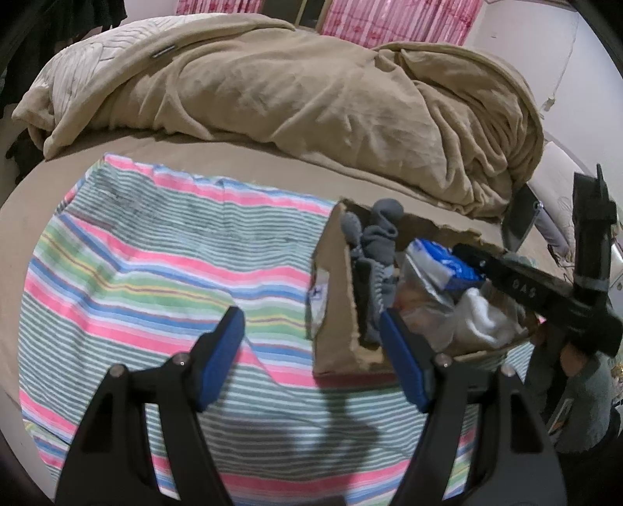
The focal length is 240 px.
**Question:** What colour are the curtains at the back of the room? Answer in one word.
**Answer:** Pink

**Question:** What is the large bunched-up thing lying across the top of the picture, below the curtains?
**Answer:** A beige comforter

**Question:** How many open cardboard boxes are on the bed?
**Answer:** One

**Question:** From the spot at pixel (279, 57), how far is the spot at pixel (434, 283) (cm)?
**Answer:** 42.9

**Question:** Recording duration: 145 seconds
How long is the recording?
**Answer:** 145 seconds

